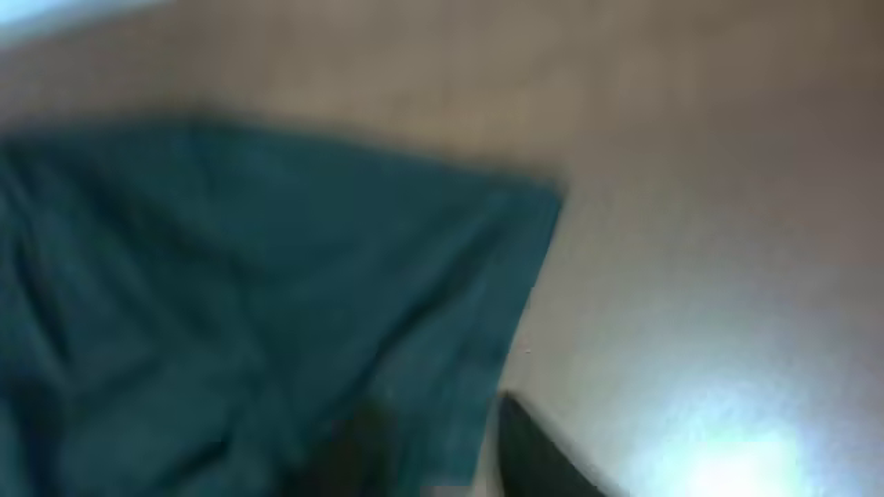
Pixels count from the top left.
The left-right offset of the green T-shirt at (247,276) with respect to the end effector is 12.2 cm left.
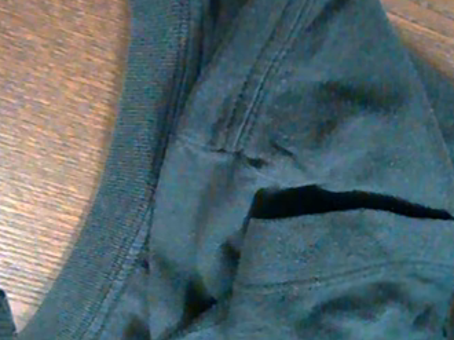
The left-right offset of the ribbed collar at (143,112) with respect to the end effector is 3.1 cm left.
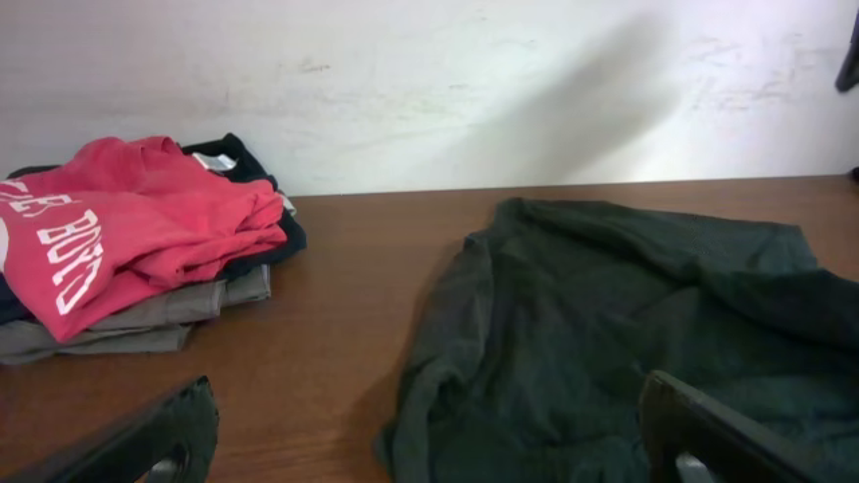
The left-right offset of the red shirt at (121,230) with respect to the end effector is 24.6 cm left.
